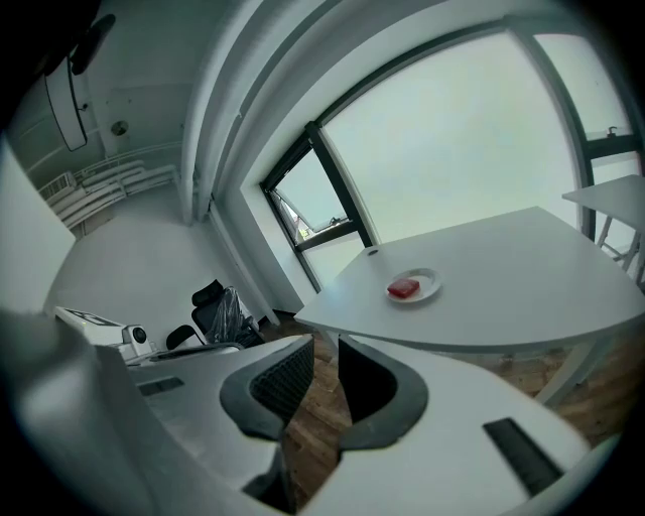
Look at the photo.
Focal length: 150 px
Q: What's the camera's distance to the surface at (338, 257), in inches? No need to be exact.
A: 60in
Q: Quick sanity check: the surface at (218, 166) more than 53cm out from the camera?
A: yes
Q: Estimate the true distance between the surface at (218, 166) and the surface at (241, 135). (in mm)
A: 435mm
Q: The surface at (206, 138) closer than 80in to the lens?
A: yes
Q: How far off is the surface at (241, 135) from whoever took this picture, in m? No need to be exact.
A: 0.98m
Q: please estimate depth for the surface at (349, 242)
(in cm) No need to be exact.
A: 134cm
